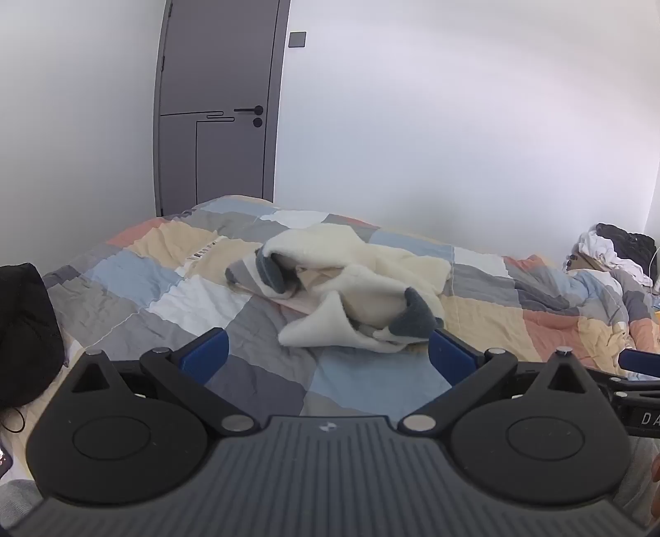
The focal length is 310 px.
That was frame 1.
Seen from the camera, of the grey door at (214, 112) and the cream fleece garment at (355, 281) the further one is the grey door.
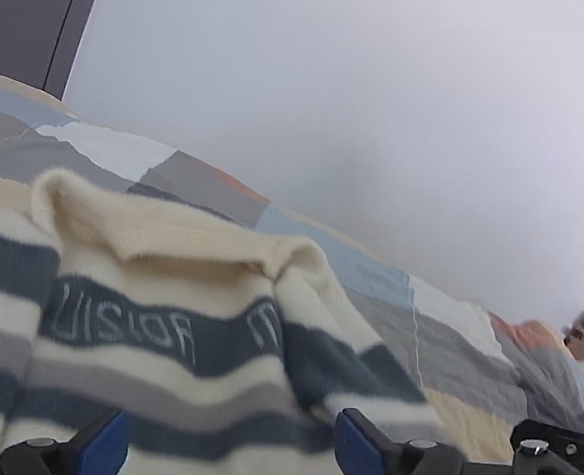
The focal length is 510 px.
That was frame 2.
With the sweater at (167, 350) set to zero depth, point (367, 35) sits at 0.74 meters.
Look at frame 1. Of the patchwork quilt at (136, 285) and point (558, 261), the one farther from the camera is point (558, 261).
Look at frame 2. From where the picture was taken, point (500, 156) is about 1.18 meters away.
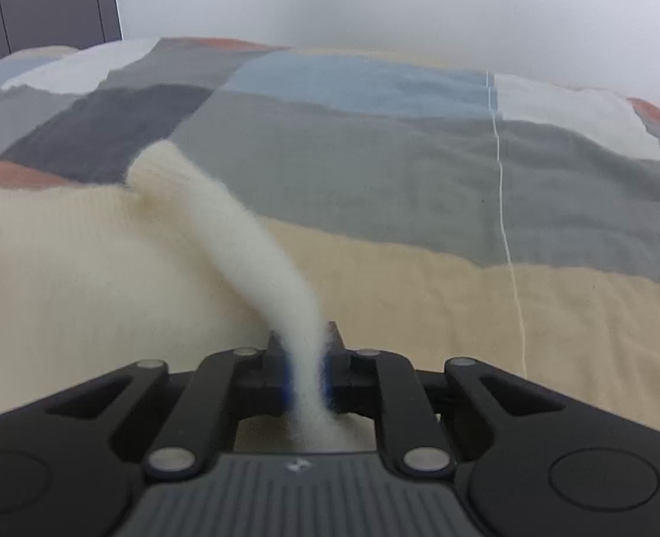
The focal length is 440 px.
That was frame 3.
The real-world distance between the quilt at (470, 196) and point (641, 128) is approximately 0.27 meters.
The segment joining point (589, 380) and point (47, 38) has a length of 1.49 meters.
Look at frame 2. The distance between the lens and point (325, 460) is 0.36 meters.
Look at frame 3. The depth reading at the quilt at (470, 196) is 0.27 meters.
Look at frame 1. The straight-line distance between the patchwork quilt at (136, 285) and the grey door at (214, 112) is 1.25 meters.
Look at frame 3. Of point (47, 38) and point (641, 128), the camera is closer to point (641, 128).
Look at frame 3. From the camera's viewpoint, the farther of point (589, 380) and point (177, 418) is point (589, 380).
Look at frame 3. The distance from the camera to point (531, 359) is 0.18 meters.
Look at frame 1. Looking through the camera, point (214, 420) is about 0.06 meters away.
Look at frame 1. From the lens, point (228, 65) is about 1.32 meters away.
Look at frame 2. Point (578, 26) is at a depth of 1.05 meters.
